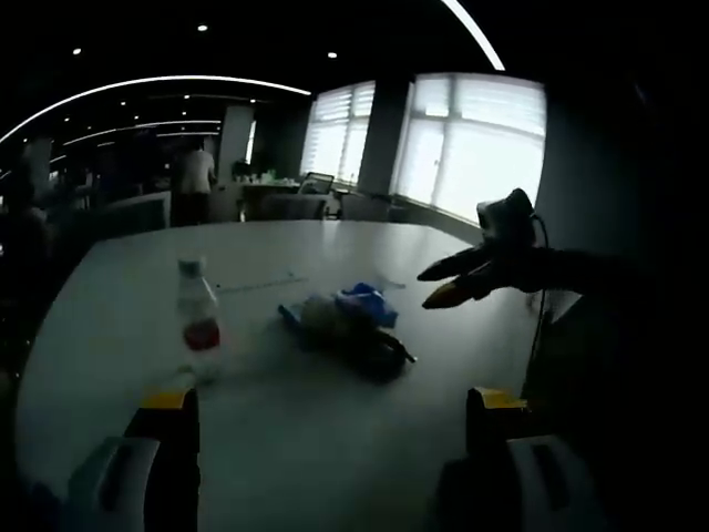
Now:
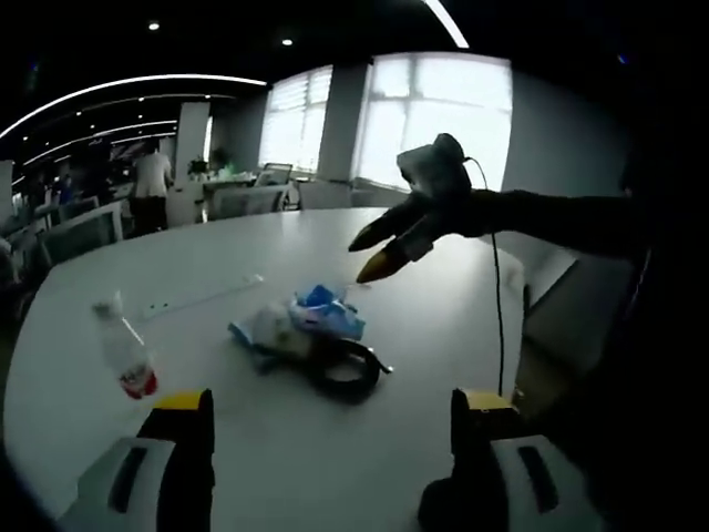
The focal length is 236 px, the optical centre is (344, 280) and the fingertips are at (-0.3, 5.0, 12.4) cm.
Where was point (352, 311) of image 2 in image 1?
[388, 303]
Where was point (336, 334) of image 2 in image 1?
[374, 319]
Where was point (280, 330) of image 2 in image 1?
[328, 313]
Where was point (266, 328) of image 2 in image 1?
[314, 311]
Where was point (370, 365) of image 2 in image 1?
[398, 354]
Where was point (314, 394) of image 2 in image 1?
[347, 373]
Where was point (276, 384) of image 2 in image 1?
[315, 361]
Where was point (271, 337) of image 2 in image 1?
[319, 318]
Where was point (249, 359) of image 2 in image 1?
[294, 338]
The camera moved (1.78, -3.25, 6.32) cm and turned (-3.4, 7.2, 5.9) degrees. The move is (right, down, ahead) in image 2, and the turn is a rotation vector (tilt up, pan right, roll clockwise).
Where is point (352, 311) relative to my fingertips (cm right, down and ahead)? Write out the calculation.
Same point in image 1: (388, 303)
Lens distortion: small
Corrected for the turn = (388, 303) rotated by (3.4, -7.2, -5.9) degrees = (359, 286)
Parallax in y = 286 - 311 = -25 px
Pixels from centre = 286 - 280 = 6 px
Depth = (focal length * move down - pixels from centre * move ahead) / parallax = (236 * (-3.25) - 6 * 6.32) / (-25) = (-767 - 37.92) / (-25) = -804.92 / (-25) = 32.2 cm
Right of the camera = (x - centre x) * depth / focal length = (352 - 344) * 32.2 / 236 = 1.1 cm
Down from the camera = (y - centre y) * depth / focal length = (311 - 280) * 32.2 / 236 = 4.2 cm
From the fingertips = (right, down, depth) - fingertips = (1.1, 4.2, 32.2) - (-0.3, 5.0, 12.4) = (1.4, -0.8, 19.8) cm
Between the fingers? no
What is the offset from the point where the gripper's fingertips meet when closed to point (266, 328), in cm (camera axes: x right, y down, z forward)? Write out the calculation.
Same point in image 1: (314, 311)
Lens distortion: too large to triangulate
Depth by eye ≈ 31.1 cm
Right of the camera ≈ -10.8 cm
Down from the camera ≈ 6.7 cm
From the fingertips = (right, down, depth) - fingertips = (-10.8, 6.7, 31.1) - (-0.3, 5.0, 12.4) = (-10.5, 1.7, 18.7) cm
Between the fingers? no
